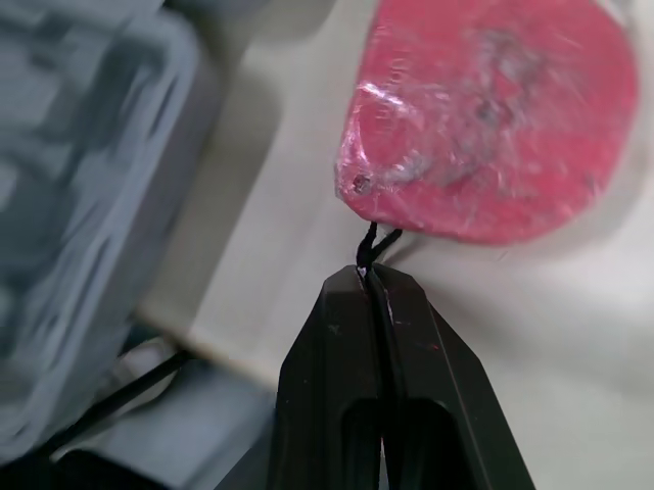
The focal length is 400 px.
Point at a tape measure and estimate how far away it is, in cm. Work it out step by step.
Pixel: (492, 124)
Endpoints: (354, 86), (623, 140)
Apparent span = √((623 - 354)² + (140 - 86)²) = 274 px
True span ≈ 5.4 cm
Distance from the camera = focal length · true span / apparent span = 400 · 5.4 / 274 = 7.9 cm
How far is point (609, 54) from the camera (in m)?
0.078
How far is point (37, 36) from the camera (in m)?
0.112
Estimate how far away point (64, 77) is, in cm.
11.1
